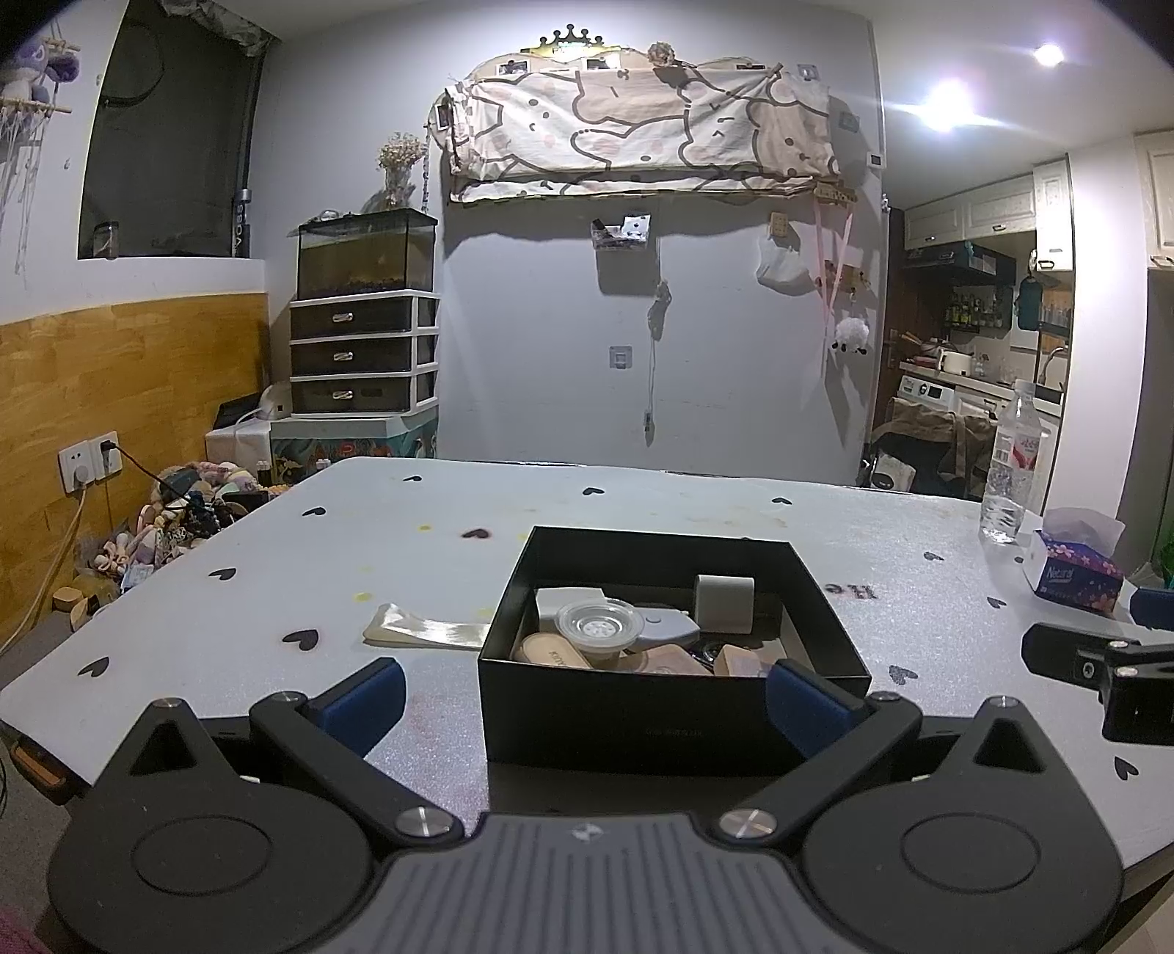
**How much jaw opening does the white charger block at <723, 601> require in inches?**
Looks like 1.7 in.

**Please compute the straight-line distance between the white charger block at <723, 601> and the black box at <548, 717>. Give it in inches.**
Straight line: 7.0 in.

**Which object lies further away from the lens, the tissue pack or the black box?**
The tissue pack.

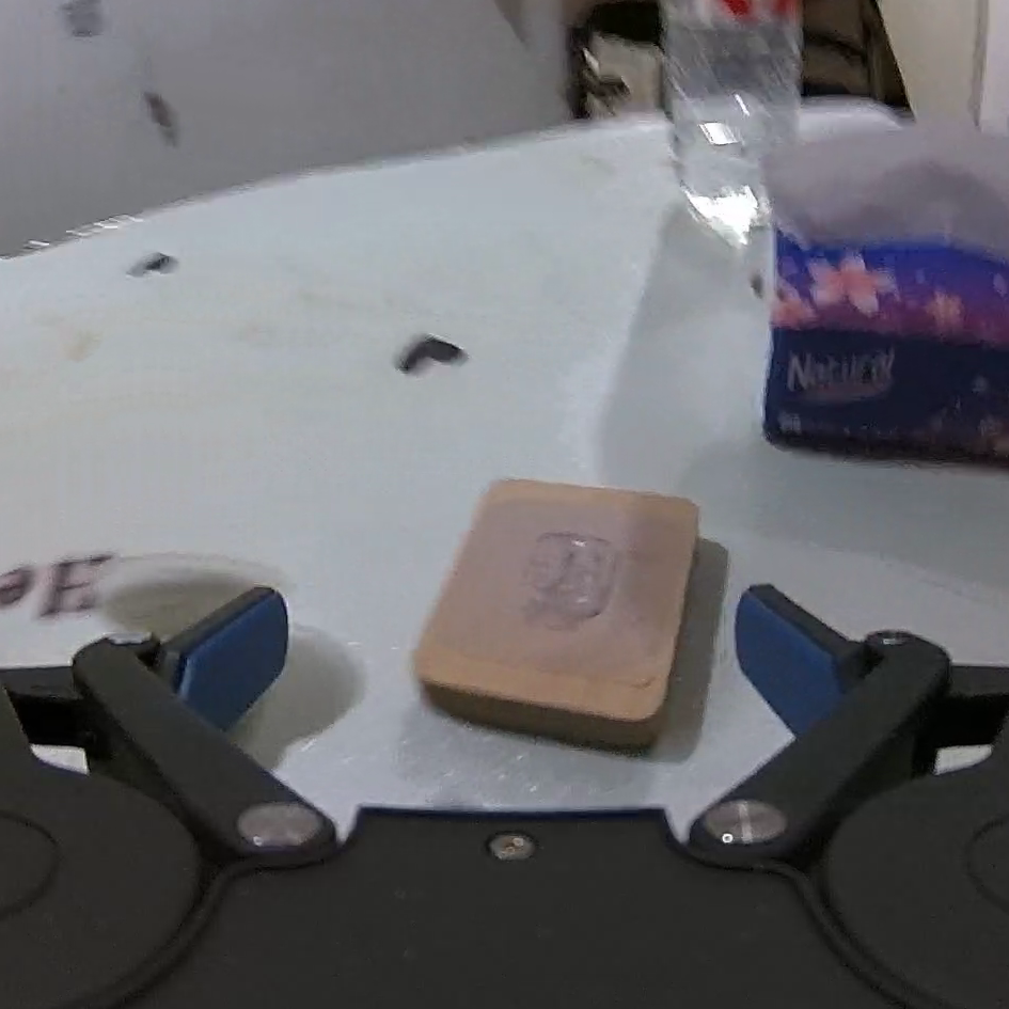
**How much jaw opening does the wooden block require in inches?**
Looks like 2.4 in.

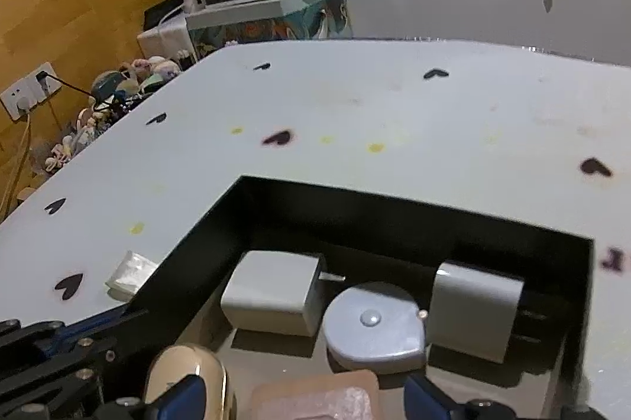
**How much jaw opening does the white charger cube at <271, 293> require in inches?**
Looks like 2.2 in.

